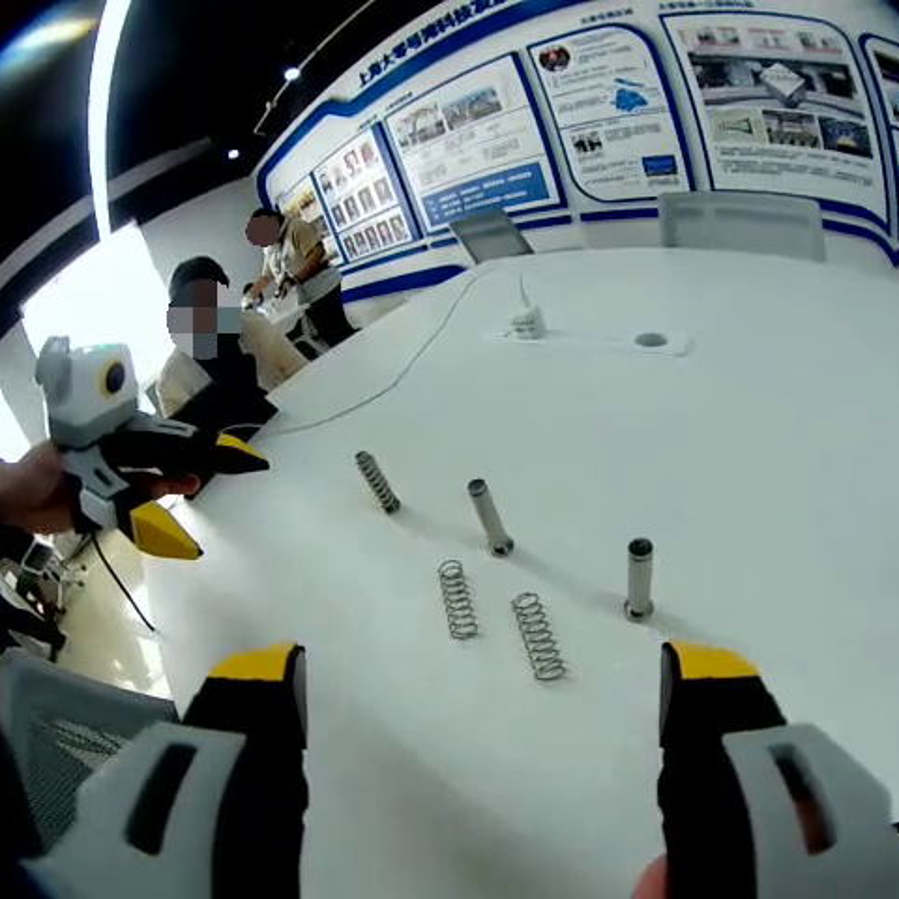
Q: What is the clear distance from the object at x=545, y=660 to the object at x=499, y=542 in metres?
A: 0.037
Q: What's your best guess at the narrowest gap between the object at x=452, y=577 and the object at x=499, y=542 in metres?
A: 0.022
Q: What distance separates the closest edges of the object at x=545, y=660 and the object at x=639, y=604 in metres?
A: 0.041
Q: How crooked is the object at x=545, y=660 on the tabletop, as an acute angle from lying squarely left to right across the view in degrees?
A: 82
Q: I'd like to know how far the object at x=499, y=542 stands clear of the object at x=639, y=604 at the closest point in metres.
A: 0.083
